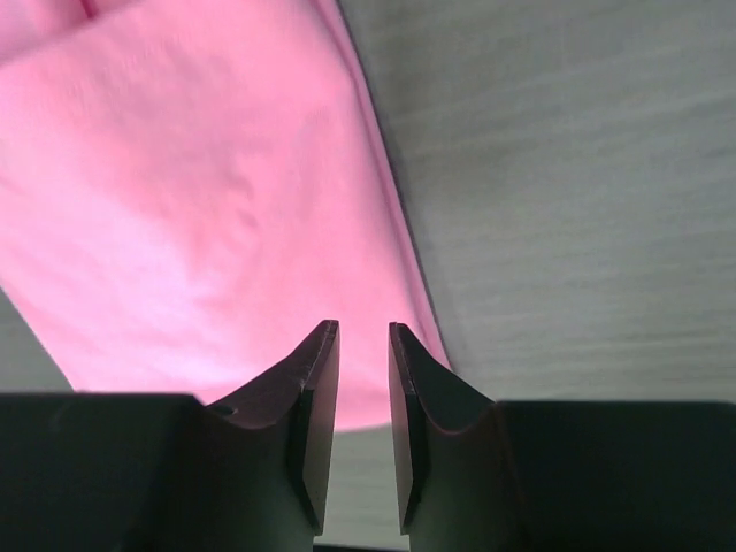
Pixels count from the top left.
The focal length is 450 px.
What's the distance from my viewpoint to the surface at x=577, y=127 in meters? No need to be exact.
0.17
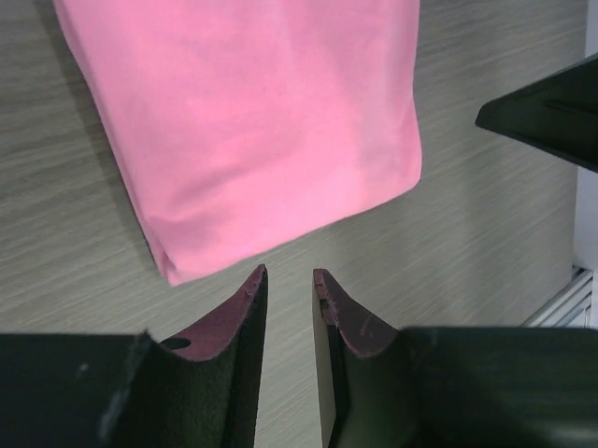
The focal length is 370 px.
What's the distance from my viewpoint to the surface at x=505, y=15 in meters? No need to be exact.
0.38
